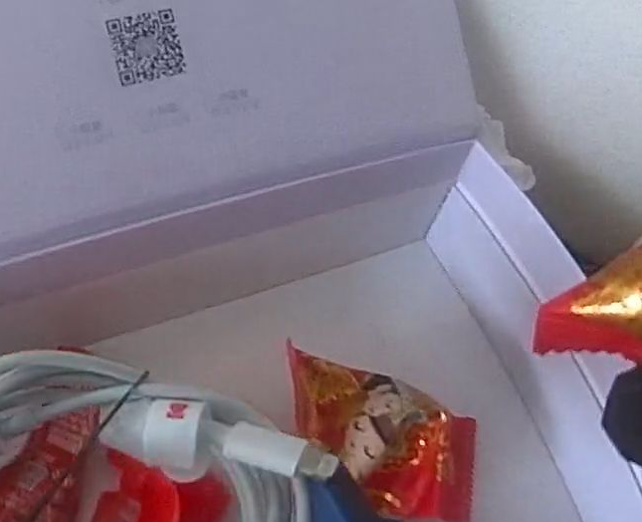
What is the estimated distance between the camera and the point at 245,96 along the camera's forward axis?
0.166 metres

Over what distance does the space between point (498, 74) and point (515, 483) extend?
147 millimetres

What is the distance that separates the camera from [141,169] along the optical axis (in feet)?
0.508

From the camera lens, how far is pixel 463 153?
0.698ft

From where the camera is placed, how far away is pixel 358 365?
0.212m

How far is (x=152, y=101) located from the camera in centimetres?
15.4

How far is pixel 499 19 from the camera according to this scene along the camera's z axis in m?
0.211

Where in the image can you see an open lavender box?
(501,248)

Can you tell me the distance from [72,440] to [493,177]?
0.532 feet

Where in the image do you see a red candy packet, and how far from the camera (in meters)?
(381, 437), 0.167 meters

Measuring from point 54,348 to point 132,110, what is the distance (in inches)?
3.29

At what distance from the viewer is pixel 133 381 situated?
11.3 centimetres

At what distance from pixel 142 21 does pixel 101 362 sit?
9.2 centimetres

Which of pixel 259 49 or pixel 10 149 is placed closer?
pixel 10 149

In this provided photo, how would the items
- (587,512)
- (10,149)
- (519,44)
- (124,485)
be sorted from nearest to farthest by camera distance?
(10,149) → (124,485) → (587,512) → (519,44)

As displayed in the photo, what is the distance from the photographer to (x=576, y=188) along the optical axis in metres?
0.248

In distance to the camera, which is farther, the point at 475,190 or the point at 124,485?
the point at 475,190

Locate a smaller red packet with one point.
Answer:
[33, 497]

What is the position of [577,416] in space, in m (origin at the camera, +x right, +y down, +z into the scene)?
(0.093, 0.050, 0.196)

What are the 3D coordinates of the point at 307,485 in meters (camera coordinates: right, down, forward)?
(-0.001, 0.041, 0.109)
